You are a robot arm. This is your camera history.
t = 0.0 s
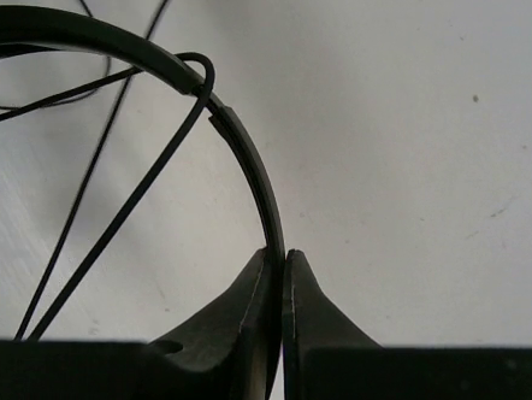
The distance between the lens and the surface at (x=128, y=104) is 35.8 centimeters.
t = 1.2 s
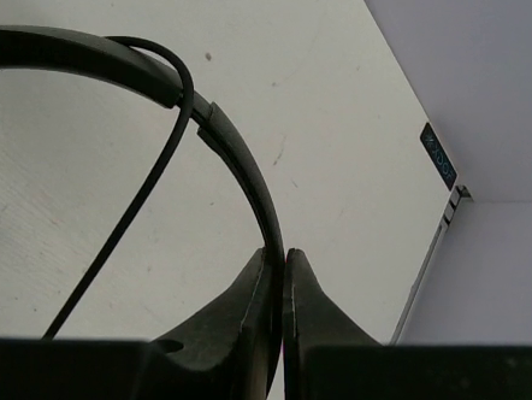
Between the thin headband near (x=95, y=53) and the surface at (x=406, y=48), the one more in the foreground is the thin headband near (x=95, y=53).
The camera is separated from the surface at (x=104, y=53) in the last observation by 10.1 centimeters.
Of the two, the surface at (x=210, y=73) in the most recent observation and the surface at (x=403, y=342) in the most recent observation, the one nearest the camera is the surface at (x=210, y=73) in the most recent observation.
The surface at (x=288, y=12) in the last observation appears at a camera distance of 46.2 centimeters.
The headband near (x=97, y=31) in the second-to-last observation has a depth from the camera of 11.4 centimeters.
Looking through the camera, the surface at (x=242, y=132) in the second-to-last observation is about 12.3 centimeters away.
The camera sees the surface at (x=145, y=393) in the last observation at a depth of 3.3 centimeters.
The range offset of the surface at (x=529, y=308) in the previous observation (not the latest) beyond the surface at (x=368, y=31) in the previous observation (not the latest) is 6.4 centimeters.
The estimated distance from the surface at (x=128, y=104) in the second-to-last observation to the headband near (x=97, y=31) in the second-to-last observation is 25.3 centimeters.
